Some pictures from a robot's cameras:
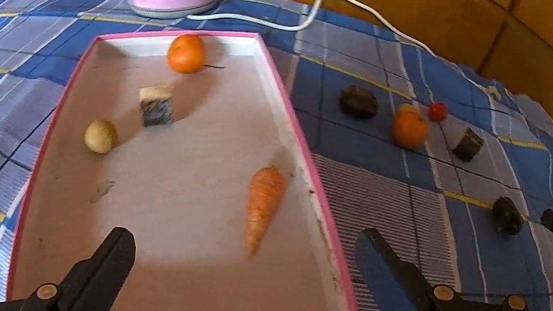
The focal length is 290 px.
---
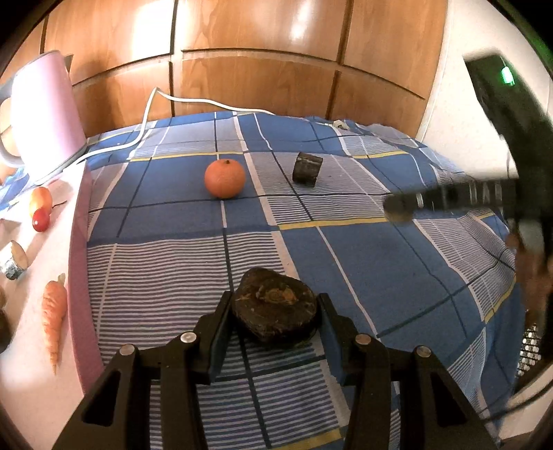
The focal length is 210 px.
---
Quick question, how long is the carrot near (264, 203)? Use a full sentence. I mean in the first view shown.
Along its longest axis, the carrot near (264, 203) measures 0.055 m.
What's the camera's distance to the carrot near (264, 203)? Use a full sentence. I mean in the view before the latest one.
The camera is separated from the carrot near (264, 203) by 0.178 m.
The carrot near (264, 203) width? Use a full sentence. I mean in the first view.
A grasp on the carrot near (264, 203) requires a jaw opening of about 0.020 m.
